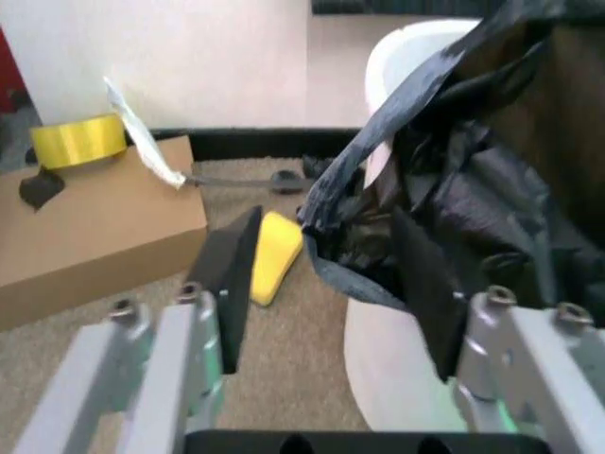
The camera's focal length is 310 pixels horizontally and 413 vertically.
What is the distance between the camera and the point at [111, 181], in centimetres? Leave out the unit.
45.3
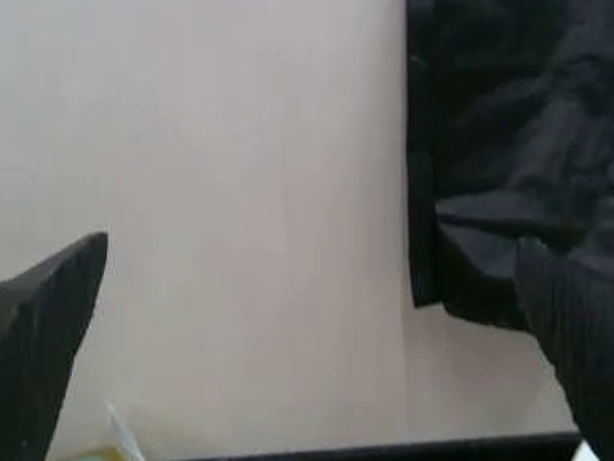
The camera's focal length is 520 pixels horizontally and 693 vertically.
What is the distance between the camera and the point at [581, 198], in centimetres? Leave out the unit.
42.9
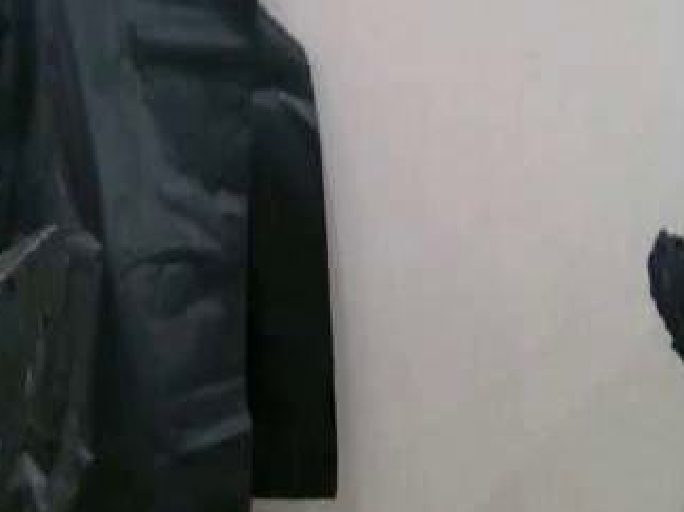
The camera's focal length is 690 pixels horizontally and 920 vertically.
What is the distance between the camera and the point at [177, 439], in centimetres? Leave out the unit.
44.1
